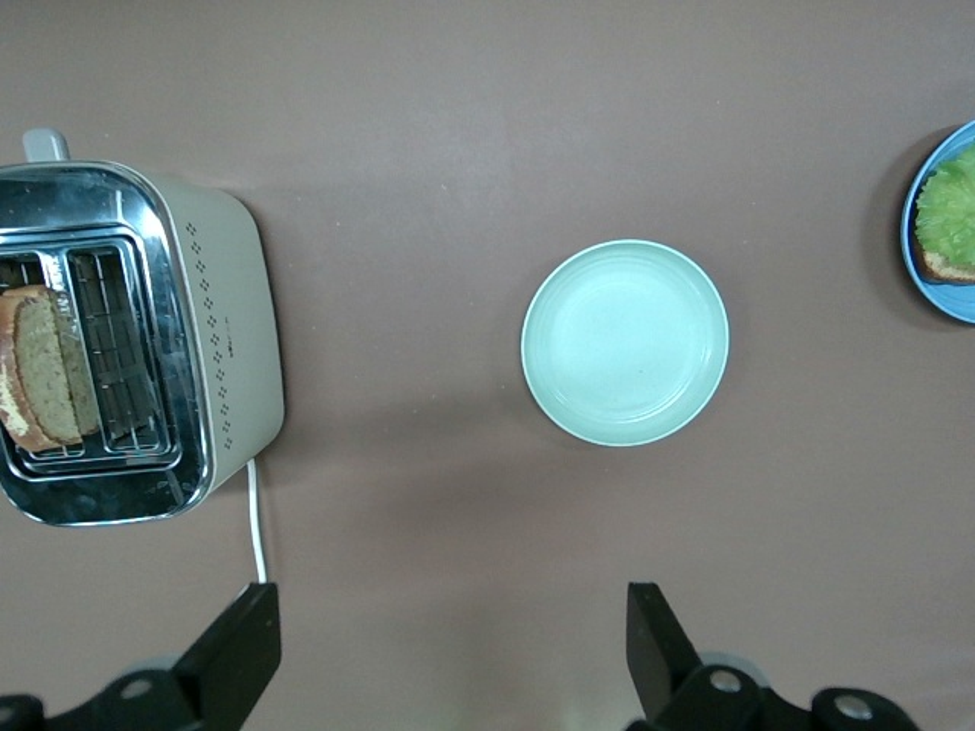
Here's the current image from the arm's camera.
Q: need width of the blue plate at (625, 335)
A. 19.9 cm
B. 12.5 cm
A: A
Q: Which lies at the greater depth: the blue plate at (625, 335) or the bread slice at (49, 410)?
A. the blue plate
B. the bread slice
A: A
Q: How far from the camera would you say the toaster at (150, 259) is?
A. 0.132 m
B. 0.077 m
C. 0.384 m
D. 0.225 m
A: C
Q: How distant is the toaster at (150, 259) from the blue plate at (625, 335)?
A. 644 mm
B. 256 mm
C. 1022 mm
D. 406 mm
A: D
